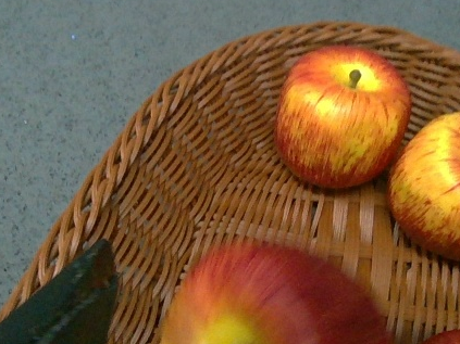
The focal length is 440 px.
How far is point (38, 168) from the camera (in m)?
0.266
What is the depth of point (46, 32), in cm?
35.4
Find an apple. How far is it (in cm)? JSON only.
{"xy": [343, 107], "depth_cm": 20.1}
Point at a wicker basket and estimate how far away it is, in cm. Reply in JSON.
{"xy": [194, 178], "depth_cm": 23.3}
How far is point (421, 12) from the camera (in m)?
0.397
